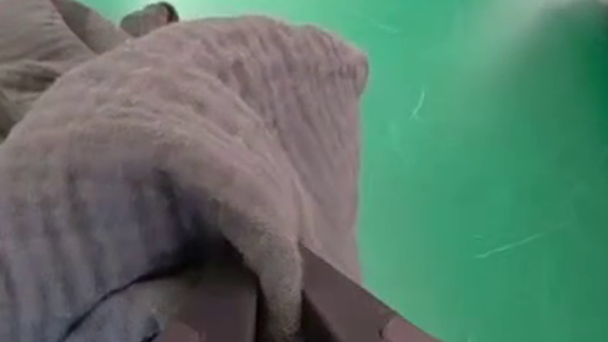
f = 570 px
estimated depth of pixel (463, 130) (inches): 12.8
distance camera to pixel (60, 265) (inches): 3.5
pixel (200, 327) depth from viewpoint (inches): 2.7
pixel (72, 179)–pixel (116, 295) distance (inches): 0.8
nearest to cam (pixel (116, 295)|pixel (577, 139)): pixel (116, 295)
